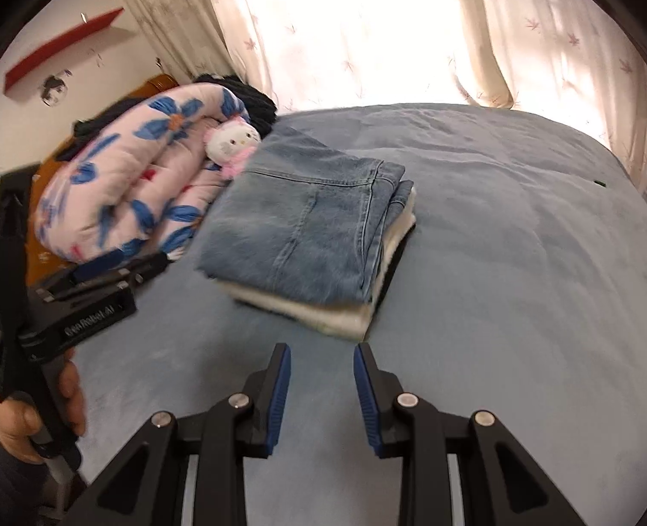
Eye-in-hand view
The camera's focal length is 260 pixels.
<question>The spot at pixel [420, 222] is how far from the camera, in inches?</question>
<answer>17.9 in.</answer>
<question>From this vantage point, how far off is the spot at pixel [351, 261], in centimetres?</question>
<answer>29.5 cm.</answer>
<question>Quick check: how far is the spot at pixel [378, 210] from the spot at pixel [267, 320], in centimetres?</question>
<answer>24.8 cm.</answer>
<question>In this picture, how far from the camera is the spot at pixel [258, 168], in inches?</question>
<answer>15.3 in.</answer>
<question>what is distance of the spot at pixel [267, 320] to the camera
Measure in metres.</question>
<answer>0.417 m.</answer>
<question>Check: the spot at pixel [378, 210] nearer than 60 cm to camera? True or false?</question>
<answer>True.</answer>
